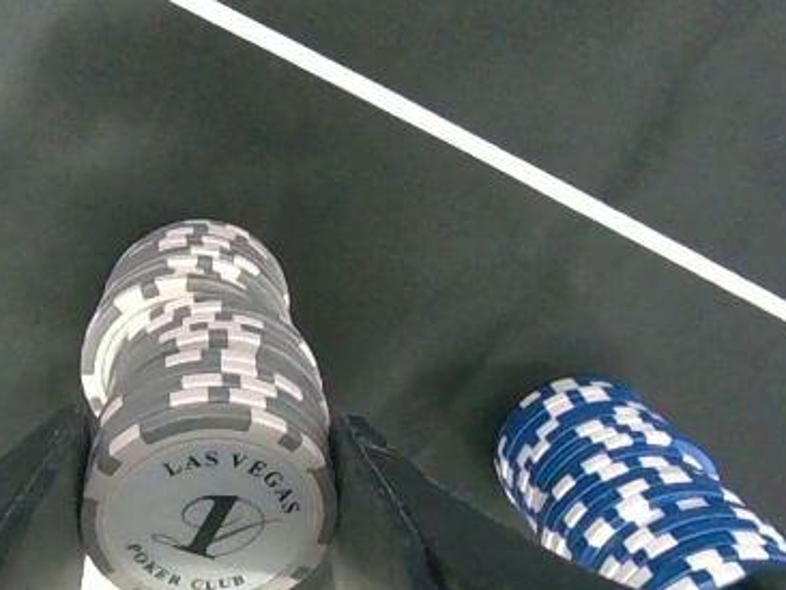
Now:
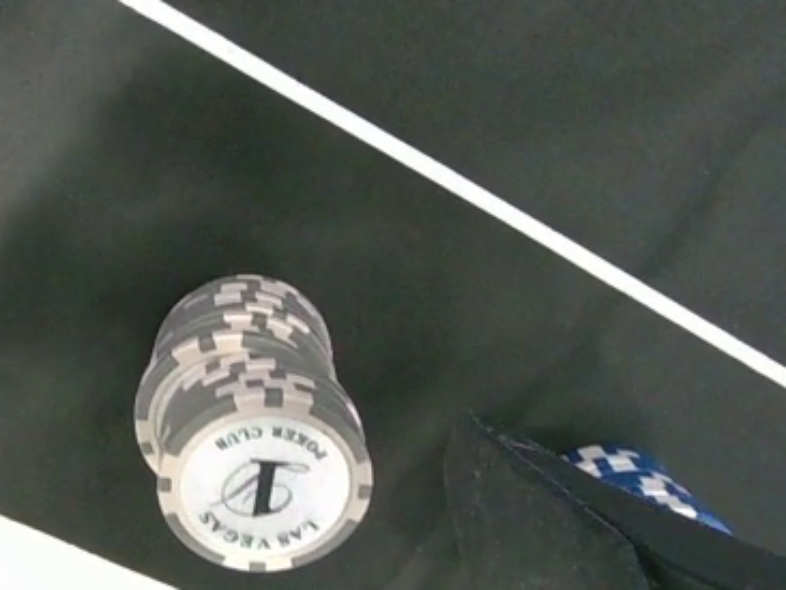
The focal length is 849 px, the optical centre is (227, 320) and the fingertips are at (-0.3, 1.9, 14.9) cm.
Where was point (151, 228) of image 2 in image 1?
[92, 177]
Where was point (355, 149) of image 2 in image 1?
[299, 80]
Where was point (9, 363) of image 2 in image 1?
out of view
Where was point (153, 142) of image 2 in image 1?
[86, 84]
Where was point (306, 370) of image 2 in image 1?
[254, 310]
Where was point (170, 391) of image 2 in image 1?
[115, 341]
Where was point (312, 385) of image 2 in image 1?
[259, 329]
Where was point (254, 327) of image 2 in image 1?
[199, 270]
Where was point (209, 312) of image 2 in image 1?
[153, 257]
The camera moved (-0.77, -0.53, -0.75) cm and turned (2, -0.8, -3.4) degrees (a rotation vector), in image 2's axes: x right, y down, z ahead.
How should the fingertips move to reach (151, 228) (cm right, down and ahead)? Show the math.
In image 1: (92, 177)
Lens distortion: small
Corrected for the turn = (92, 177) rotated by (-2, 0.8, 3.4) degrees = (113, 200)
Shift in x = 113 - 151 = -38 px
Pixels from centre = 113 - 227 = -114 px
Depth = (focal length × move right - pixels from centre × move ahead) / shift = (849 × (-0.77) - (-114) × (-0.75)) / (-38) = (-653.73 - 85.5) / (-38) = -739.23 / (-38) = 19.5 cm
Right of the camera = (x - centre x) × depth / focal length = (151 - 227) × 19.5 / 849 = -1.7 cm
Down from the camera = (y - centre y) × depth / focal length = (228 - 320) × 19.5 / 849 = -2.1 cm
From the fingertips = (right, down, depth) - fingertips = (-1.7, -2.1, 19.5) - (-0.3, 1.9, 14.9) = (-1.4, -4.0, 4.6) cm
Between the fingers? no
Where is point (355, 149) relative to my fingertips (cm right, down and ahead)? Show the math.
In image 1: (299, 80)
Lens distortion: small
Corrected for the turn = (299, 80) rotated by (-2, 0.8, 3.4) degrees = (323, 116)
Shift in y = 116 - 149 = -33 px
Pixels from centre = 116 - 320 = -204 px
Depth = (focal length × move down - pixels from centre × move ahead) / shift = (849 × (-0.53) - (-204) × (-0.75)) / (-33) = (-449.97 - 153) / (-33) = -602.97 / (-33) = 18.3 cm
Right of the camera = (x - centre x) × depth / focal length = (355 - 227) × 18.3 / 849 = 2.8 cm
Down from the camera = (y - centre y) × depth / focal length = (149 - 320) × 18.3 / 849 = -3.7 cm
From the fingertips = (right, down, depth) - fingertips = (2.8, -3.7, 18.3) - (-0.3, 1.9, 14.9) = (3.1, -5.6, 3.4) cm
Between the fingers? no
